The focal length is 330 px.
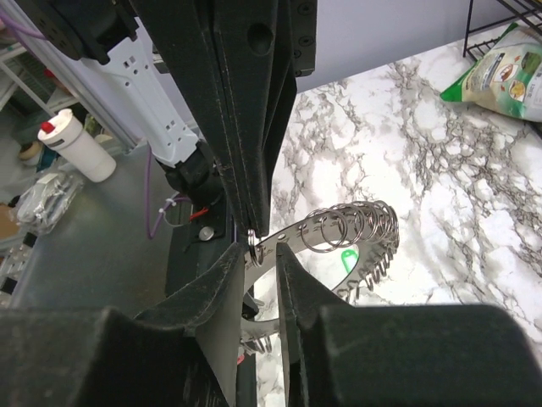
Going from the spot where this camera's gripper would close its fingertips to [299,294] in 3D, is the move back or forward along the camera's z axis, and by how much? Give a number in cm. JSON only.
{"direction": "back", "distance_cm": 6.3}

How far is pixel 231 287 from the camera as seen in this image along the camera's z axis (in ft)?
0.317

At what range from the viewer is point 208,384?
0.217 ft

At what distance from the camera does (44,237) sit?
774 mm

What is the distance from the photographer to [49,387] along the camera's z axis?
0.096 ft

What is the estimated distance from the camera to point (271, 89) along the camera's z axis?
0.135 metres

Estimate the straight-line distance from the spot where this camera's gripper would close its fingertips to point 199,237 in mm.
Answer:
477

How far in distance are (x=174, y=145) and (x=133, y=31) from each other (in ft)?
0.548

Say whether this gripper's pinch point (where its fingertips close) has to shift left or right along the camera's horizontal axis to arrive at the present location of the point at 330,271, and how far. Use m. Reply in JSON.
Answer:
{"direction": "right", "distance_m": 0.091}

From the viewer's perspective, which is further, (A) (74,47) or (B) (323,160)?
(B) (323,160)

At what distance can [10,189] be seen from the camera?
92.64 inches

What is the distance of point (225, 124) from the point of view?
0.121 meters

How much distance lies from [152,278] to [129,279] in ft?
0.163

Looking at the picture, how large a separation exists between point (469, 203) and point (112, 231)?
0.673m

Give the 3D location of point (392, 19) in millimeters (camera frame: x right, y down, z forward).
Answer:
(251, -389, 691)

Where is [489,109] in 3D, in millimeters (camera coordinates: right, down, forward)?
(375, -165, 569)

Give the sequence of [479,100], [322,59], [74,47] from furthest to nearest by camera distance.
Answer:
[322,59] → [479,100] → [74,47]

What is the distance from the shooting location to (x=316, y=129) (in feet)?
2.258

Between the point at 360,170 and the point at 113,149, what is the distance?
2.211ft

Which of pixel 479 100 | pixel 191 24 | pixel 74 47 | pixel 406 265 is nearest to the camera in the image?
pixel 191 24

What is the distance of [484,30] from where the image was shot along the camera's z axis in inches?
27.53

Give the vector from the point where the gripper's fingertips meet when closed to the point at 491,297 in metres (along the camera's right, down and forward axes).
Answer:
(0.274, 0.093, 0.254)

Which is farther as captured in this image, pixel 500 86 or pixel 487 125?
pixel 487 125

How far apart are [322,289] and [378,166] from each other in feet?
1.725

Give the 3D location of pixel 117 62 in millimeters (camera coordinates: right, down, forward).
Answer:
(-185, -169, 391)

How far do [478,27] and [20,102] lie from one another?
3.042 meters

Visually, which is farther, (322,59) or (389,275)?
(322,59)
